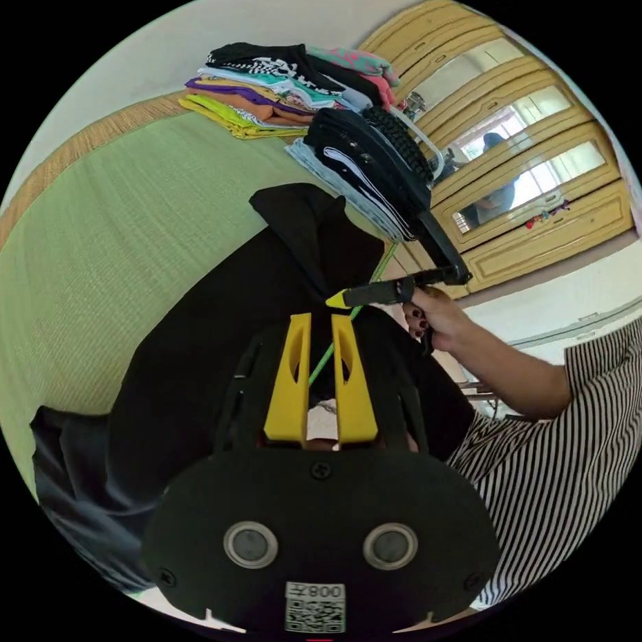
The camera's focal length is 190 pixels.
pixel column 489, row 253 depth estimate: 1.325 m
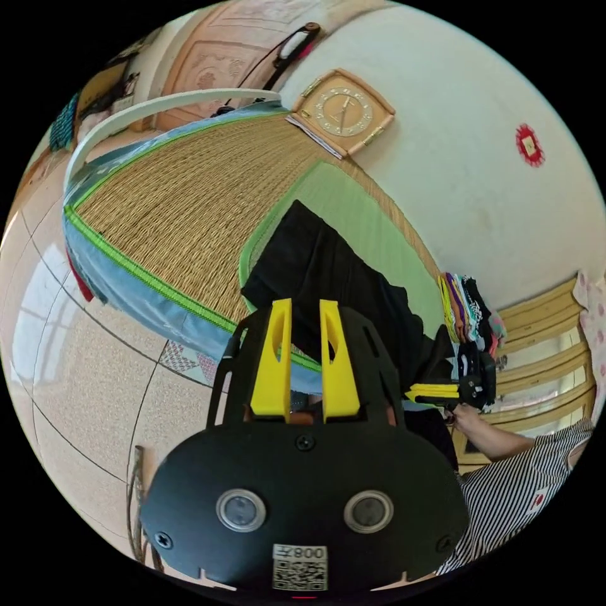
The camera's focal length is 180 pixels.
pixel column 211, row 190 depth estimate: 0.307 m
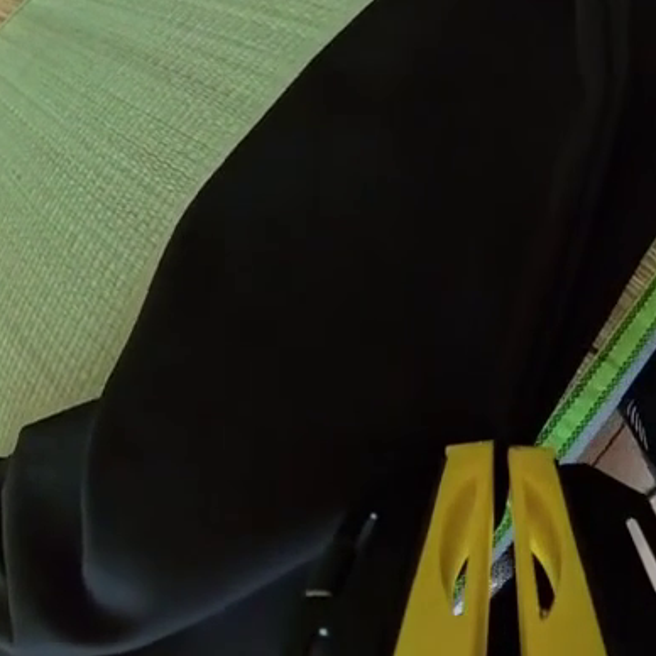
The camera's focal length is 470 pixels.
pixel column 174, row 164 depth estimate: 0.273 m
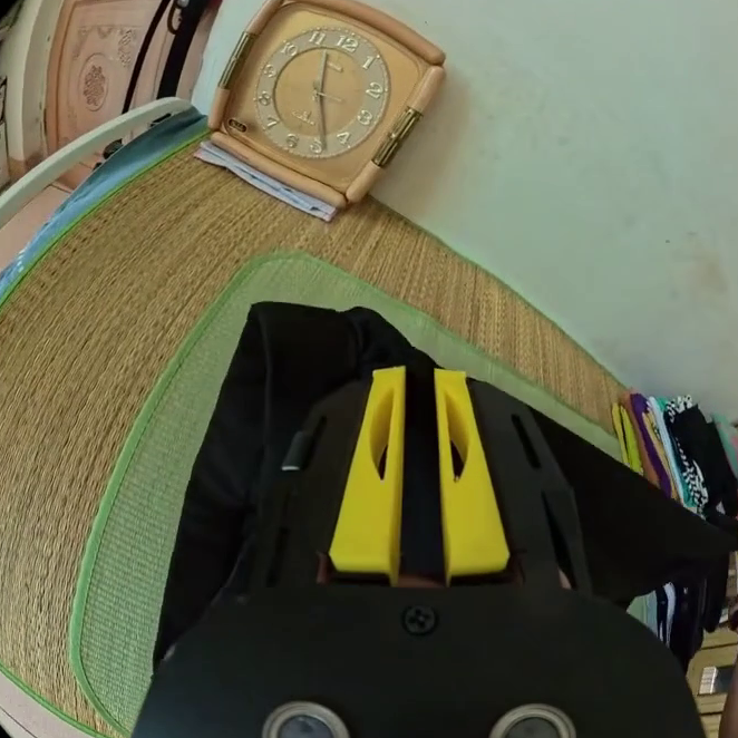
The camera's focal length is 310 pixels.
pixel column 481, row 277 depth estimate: 0.895 m
